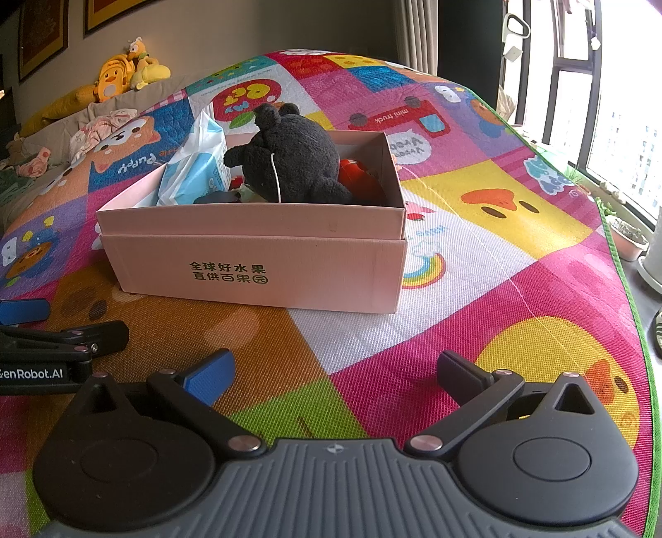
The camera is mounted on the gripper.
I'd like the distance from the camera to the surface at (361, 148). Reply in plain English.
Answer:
Relative to the camera, the surface at (361, 148) sits at a depth of 281 mm.
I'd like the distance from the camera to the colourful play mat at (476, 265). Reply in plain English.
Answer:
Relative to the camera, the colourful play mat at (476, 265) sits at a depth of 217 mm.
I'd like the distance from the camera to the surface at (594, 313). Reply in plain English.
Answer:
Relative to the camera, the surface at (594, 313) sits at a depth of 169 mm.
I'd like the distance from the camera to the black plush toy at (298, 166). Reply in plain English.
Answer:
Relative to the camera, the black plush toy at (298, 166) sits at a depth of 190 mm.
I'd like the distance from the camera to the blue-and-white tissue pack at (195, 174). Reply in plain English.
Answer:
Relative to the camera, the blue-and-white tissue pack at (195, 174) sits at a depth of 217 mm.
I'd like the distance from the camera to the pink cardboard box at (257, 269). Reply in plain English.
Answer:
Relative to the camera, the pink cardboard box at (257, 269) sits at a depth of 170 mm.
